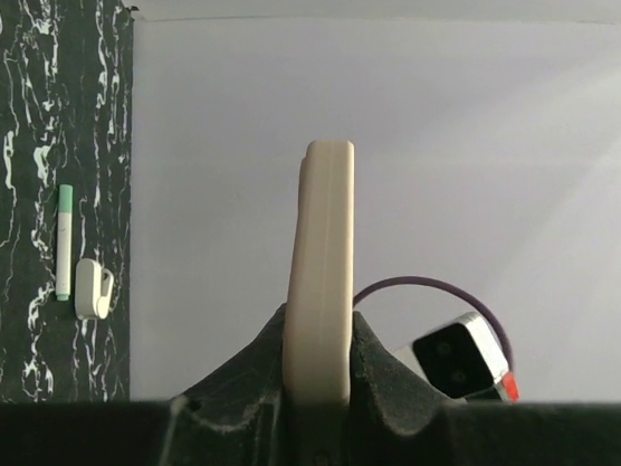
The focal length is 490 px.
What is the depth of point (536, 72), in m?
0.796
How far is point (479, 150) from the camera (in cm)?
78.5
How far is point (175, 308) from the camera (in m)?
0.746
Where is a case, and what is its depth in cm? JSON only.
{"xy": [322, 257], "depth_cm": 9.7}
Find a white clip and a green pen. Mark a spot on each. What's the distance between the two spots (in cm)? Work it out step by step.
White clip: at (92, 287), depth ≈ 53.8 cm
Green pen: at (63, 239), depth ≈ 50.5 cm
Difference across the image ≈ 5.4 cm
Depth difference = 53.8 − 50.5 = 3.3 cm
Total distance = √(difference across the image² + depth difference²) = √(5.4² + 3.3²) = 6.3 cm
